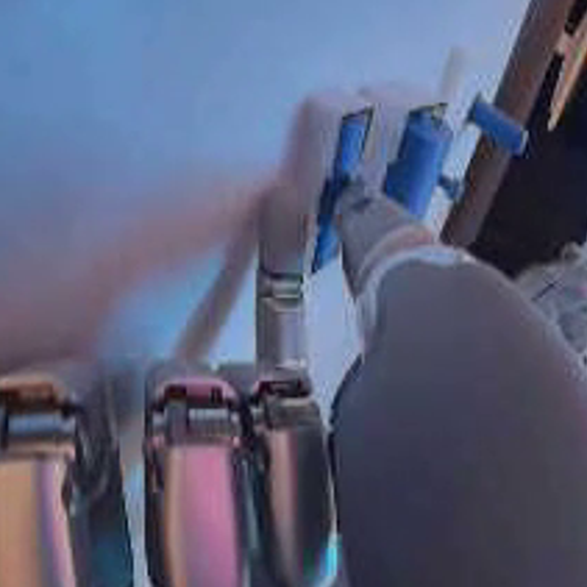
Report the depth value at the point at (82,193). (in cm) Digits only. 7.4
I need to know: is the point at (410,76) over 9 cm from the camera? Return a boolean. True
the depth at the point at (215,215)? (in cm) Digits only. 11.4
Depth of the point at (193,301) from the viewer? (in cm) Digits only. 12.4
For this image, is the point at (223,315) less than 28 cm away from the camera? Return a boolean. True
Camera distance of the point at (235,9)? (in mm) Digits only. 80
